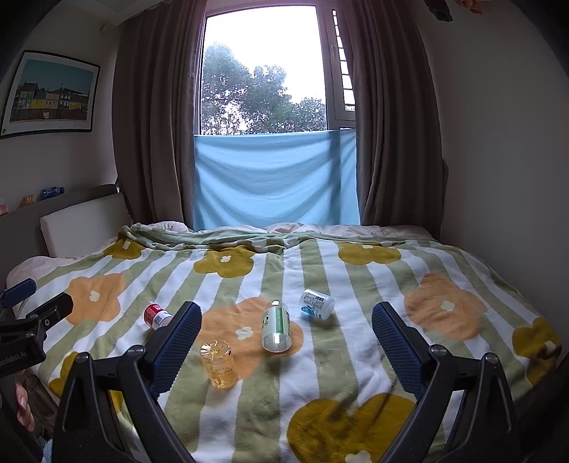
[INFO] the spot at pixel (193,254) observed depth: 88.3 cm
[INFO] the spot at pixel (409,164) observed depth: 109.8 cm
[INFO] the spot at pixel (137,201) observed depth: 116.7 cm
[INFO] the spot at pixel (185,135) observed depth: 107.8 cm
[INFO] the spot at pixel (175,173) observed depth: 111.3 cm
